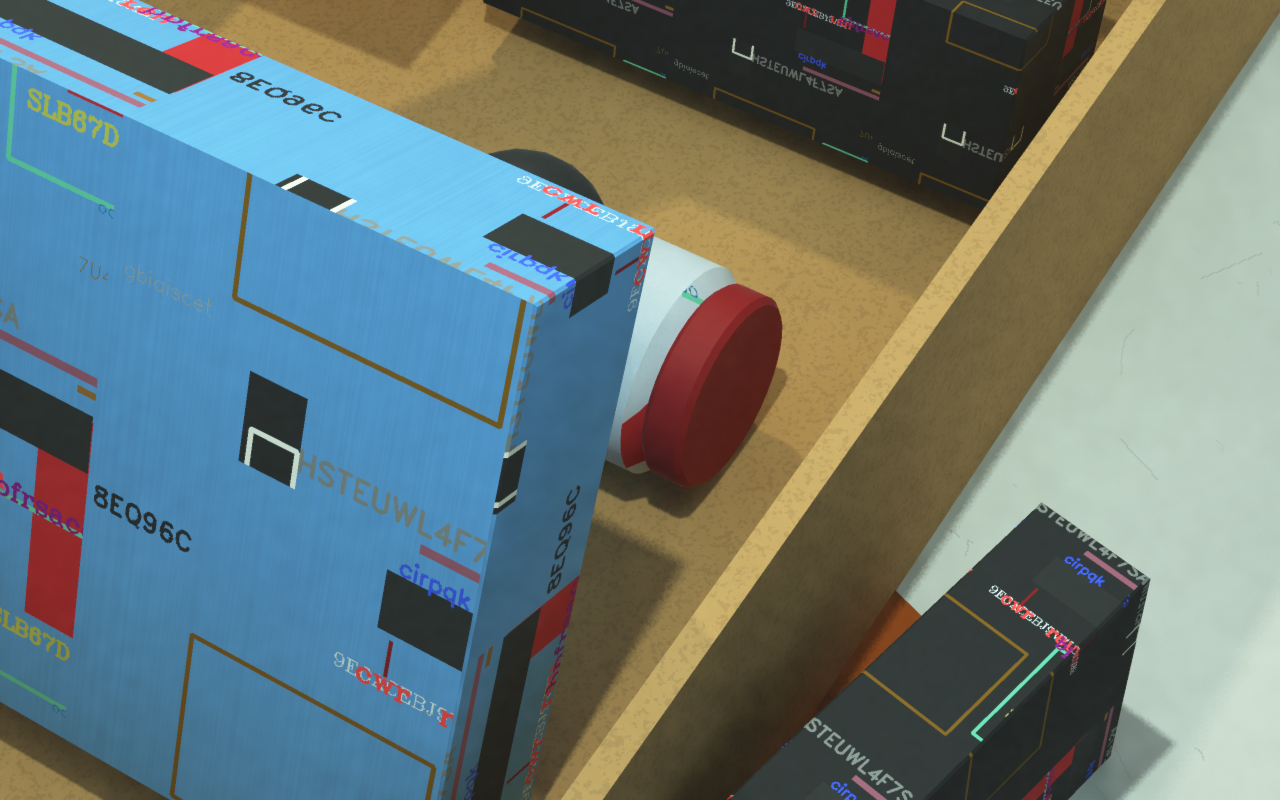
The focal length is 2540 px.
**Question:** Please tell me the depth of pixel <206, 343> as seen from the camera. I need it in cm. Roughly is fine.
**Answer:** 67 centimeters.

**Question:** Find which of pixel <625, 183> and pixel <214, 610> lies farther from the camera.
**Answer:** Pixel <625, 183>.

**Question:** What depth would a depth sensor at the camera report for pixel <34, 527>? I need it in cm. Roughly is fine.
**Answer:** 73 centimeters.

